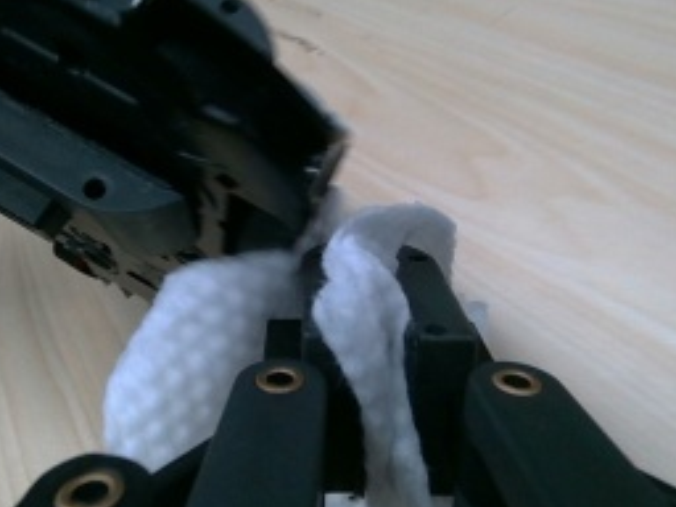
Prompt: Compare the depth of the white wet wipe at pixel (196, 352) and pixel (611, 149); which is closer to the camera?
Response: The white wet wipe at pixel (196, 352)

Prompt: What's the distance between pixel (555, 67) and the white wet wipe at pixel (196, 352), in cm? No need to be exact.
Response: Around 21 centimetres

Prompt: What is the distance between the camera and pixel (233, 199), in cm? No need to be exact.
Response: Around 11 centimetres

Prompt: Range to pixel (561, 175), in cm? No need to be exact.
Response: Around 20 centimetres

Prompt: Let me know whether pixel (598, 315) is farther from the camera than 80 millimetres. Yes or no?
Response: Yes

